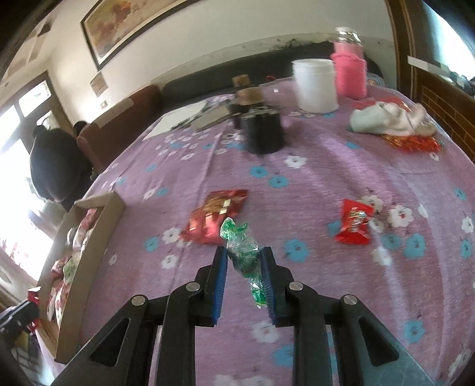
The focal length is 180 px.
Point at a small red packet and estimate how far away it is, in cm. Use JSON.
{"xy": [354, 222], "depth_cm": 13.2}
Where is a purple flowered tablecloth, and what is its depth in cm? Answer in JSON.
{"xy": [311, 178], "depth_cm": 19.5}
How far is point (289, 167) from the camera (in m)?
0.22
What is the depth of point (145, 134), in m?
0.53
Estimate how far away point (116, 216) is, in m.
0.25
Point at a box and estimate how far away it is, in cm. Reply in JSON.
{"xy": [89, 258], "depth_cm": 18.0}
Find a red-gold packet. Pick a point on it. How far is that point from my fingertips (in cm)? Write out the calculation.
Where the fingertips would meet: pixel (243, 254), depth ≈ 12.9 cm
Red-gold packet: pixel (217, 215), depth ≈ 17.6 cm
Forward = object depth - fingertip depth = 17.6 - 12.9 = 4.7 cm
Right of the fingertips ≈ -2.6 cm
Down from the fingertips ≈ -2.5 cm
Total distance = sqrt(forward^2 + right^2 + down^2) = sqrt(4.7^2 + (-2.6)^2 + (-2.5)^2) = 5.9 cm
